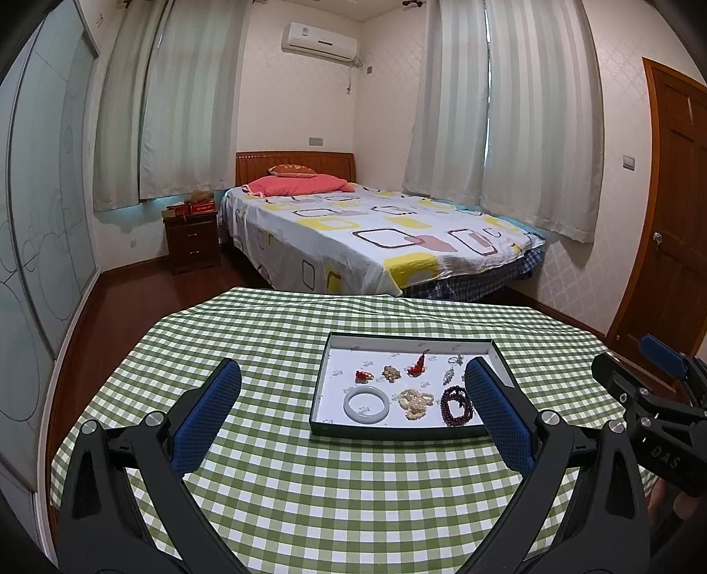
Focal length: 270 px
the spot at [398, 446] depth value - 1.0 feet.
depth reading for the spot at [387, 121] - 7.8 feet.
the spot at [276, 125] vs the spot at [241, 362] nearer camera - The spot at [241, 362].
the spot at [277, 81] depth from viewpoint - 6.7 feet.
